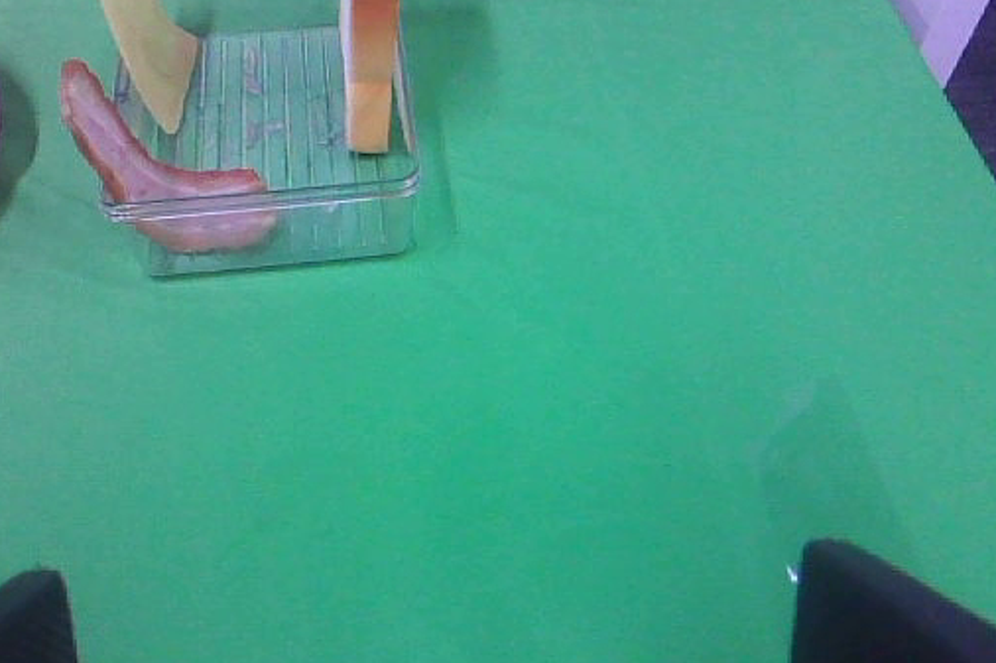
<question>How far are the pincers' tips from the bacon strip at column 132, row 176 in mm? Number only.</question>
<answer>341</answer>
